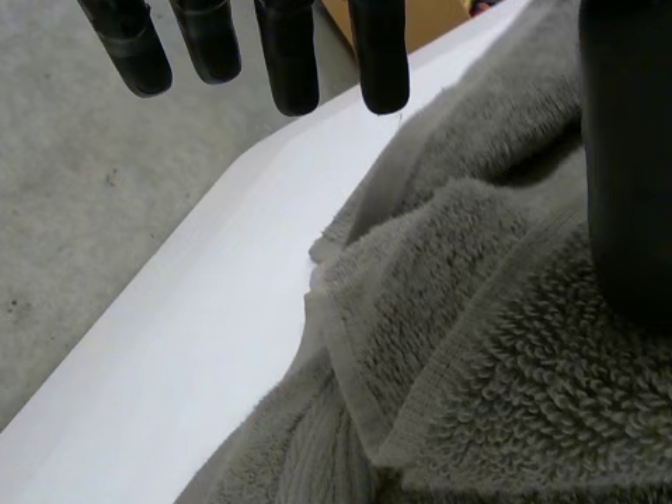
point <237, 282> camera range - 47.1 cm
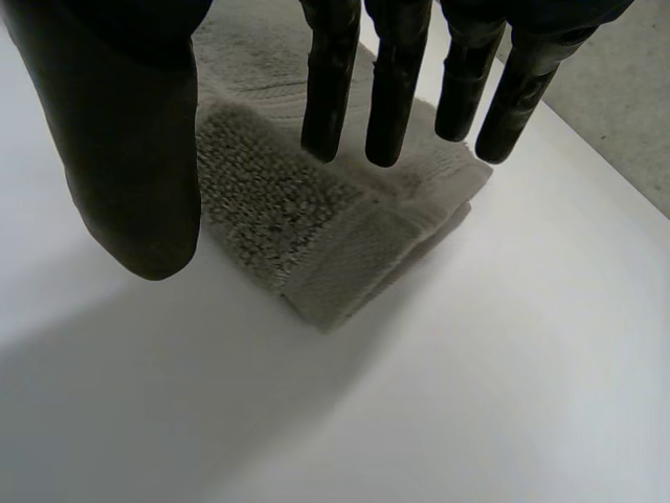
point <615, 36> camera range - 52.4 cm
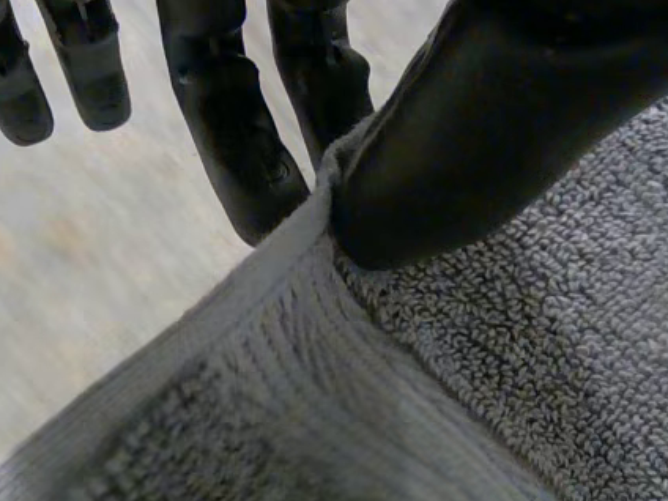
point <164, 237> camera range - 57.7 cm
